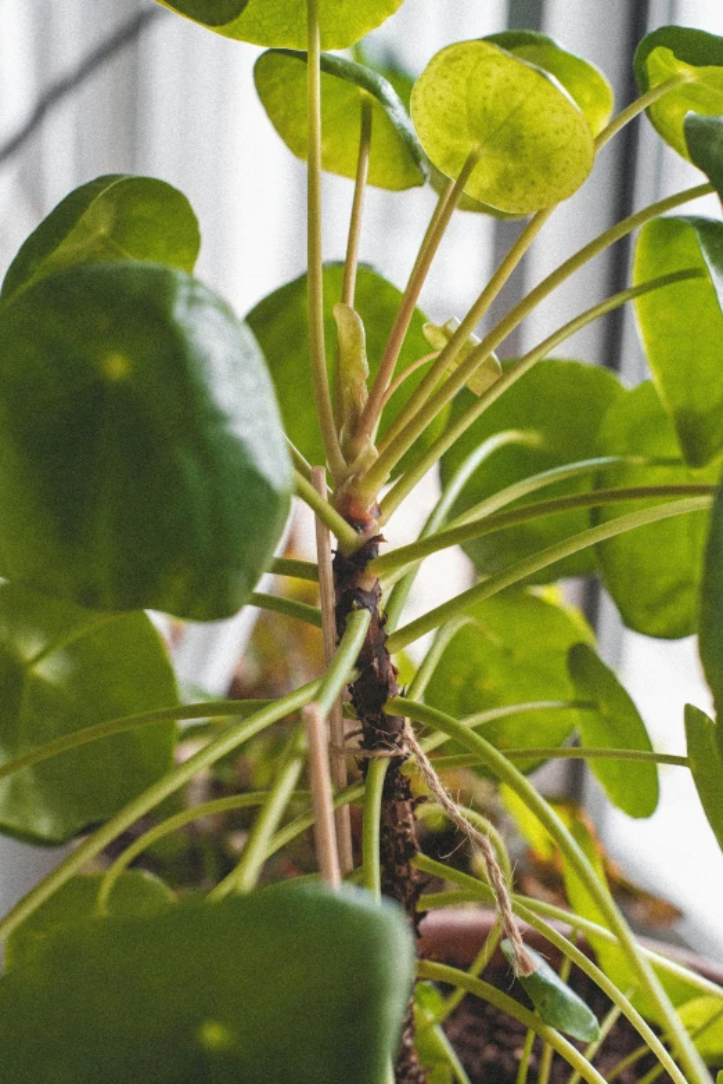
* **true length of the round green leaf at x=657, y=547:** 0.077 m.
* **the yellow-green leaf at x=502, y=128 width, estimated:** 0.044 m.
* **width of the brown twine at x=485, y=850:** 0.003 m.
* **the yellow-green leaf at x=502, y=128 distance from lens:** 0.323 m.
